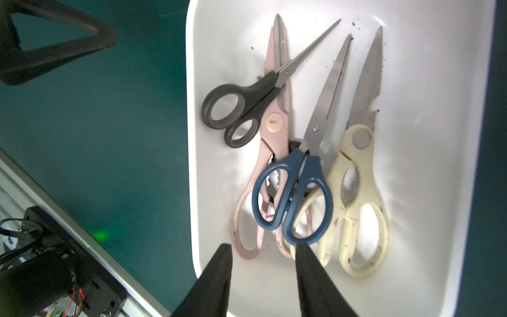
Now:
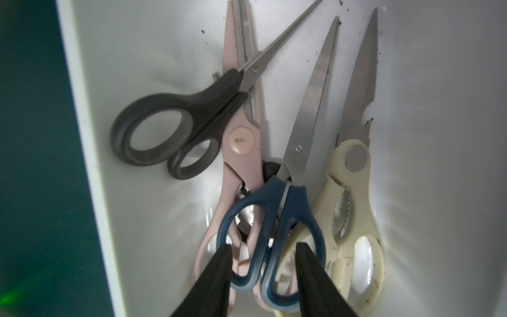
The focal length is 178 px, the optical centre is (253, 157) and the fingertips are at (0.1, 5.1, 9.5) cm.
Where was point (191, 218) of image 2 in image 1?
[233, 180]
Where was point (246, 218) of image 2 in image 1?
[274, 182]
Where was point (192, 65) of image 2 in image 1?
[243, 71]
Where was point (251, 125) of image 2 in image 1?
[282, 111]
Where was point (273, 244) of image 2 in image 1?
[292, 199]
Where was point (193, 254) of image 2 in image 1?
[233, 206]
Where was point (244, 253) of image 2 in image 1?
[271, 209]
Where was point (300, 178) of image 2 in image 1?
[316, 150]
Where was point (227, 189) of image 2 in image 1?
[261, 158]
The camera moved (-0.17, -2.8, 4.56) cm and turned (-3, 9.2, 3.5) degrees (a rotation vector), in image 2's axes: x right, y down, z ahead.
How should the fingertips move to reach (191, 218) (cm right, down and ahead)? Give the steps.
Match in image 1: (233, 180)
Lens distortion: small
Corrected for the turn = (233, 180) rotated by (3, -9.2, -3.5) degrees = (205, 173)
Parallax in y = 173 - 218 = -45 px
Pixels from centre = 173 - 157 = 16 px
Depth = (focal length * move down - pixels from centre * move ahead) / parallax = (178 * (-2.8) - 16 * 4.56) / (-45) = (-498.4 - 72.96) / (-45) = -571.36 / (-45) = 12.7 cm
Right of the camera ~ -4.5 cm
Down from the camera ~ 4.1 cm
From the fingertips = (right, down, depth) - fingertips = (-4.5, 4.1, 12.7) - (0.1, 5.1, 9.5) = (-4.6, -1.0, 3.2) cm
Between the fingers? no
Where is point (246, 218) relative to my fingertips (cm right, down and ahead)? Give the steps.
Match in image 1: (274, 182)
Lens distortion: small
Corrected for the turn = (274, 182) rotated by (3, -9.2, -3.5) degrees = (246, 172)
Parallax in y = 172 - 218 = -46 px
Pixels from centre = 172 - 157 = 15 px
Depth = (focal length * move down - pixels from centre * move ahead) / parallax = (178 * (-2.8) - 15 * 4.56) / (-46) = (-498.4 - 68.4) / (-46) = -566.8 / (-46) = 12.3 cm
Right of the camera ~ -0.5 cm
Down from the camera ~ 3.9 cm
From the fingertips = (right, down, depth) - fingertips = (-0.5, 3.9, 12.3) - (0.1, 5.1, 9.5) = (-0.6, -1.2, 2.8) cm
Between the fingers? no
